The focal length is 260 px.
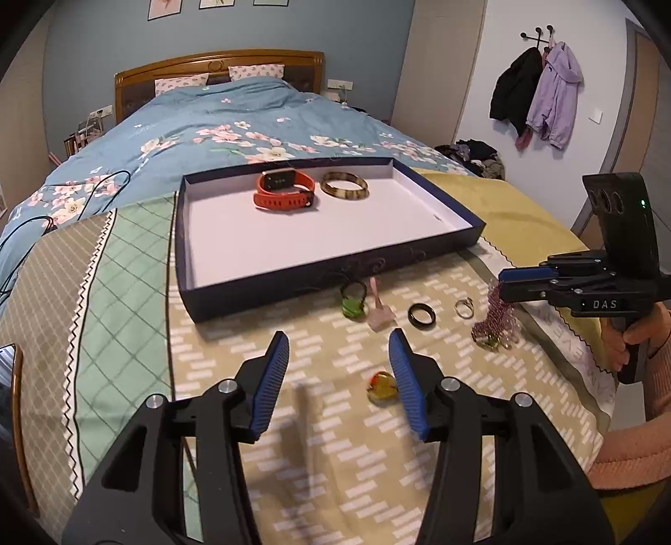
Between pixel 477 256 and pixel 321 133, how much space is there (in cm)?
85.5

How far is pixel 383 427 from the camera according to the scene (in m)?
0.124

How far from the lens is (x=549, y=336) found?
18.6cm

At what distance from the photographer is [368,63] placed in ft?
6.236

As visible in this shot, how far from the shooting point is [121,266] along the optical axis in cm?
17.4

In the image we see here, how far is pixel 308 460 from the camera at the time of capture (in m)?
0.106

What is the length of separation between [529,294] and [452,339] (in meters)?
0.076

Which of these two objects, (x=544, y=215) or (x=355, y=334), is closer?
(x=355, y=334)

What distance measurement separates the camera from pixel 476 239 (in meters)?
0.267

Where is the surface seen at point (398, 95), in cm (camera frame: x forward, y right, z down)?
(221.3, 62.5, -183.2)

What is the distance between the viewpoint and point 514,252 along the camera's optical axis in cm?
28.5

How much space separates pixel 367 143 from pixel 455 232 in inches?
30.31

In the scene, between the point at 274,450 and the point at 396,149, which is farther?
the point at 396,149

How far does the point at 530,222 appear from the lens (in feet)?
1.223

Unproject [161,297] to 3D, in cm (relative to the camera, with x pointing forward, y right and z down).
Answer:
(16.1, -13.4, 2.1)

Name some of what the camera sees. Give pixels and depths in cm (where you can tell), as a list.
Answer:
- shallow dark-blue box tray (336,268): 18.3 cm
- purple bead bracelet (495,321)
- small amber-and-red trinket (381,388): 13.3 cm
- silver ring (464,307)
- patterned cloth (319,419): 12.4 cm
- tortoiseshell bangle (345,187)

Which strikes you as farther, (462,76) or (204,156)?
(462,76)

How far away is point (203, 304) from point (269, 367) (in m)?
0.083
